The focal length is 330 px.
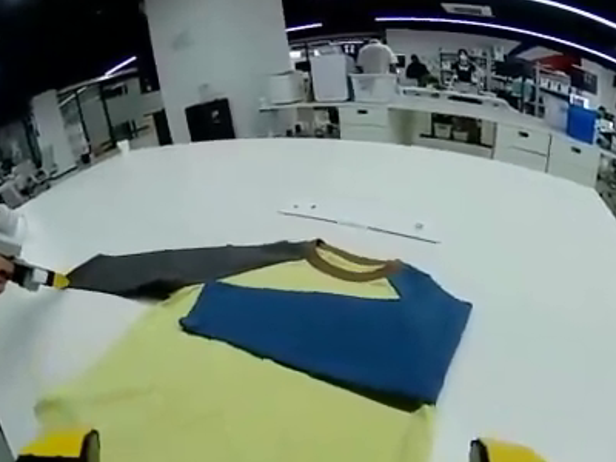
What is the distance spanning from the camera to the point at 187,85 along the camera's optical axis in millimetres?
2840

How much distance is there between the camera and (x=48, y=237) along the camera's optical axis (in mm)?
704

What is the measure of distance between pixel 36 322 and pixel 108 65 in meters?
5.874

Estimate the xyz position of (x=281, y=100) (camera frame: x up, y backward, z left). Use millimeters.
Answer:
(1137, -2656, 208)

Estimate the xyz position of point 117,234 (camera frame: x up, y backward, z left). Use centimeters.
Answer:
(0.5, -61.9, 40.8)

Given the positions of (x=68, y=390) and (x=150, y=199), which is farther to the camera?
(x=150, y=199)

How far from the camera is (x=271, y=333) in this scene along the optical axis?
1.047ft

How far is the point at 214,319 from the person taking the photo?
344 mm

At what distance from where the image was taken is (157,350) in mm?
312

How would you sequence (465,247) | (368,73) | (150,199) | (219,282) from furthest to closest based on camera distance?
(368,73) > (150,199) > (465,247) > (219,282)

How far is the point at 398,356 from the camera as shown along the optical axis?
279 millimetres

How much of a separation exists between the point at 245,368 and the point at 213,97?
3.003 meters

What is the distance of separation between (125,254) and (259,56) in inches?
122.78

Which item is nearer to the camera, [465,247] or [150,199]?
[465,247]

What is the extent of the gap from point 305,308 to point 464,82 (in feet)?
19.300

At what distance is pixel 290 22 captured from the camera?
5415 millimetres

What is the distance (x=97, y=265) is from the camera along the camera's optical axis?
0.503 meters

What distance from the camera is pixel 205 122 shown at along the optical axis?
2655mm

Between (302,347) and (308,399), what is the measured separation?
59mm

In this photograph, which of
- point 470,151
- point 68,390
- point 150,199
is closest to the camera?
point 68,390

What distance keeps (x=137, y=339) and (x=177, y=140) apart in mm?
3147

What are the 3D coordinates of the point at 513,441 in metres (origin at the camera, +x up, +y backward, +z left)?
(-0.158, -0.184, -0.175)

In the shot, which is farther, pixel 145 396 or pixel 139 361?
pixel 139 361
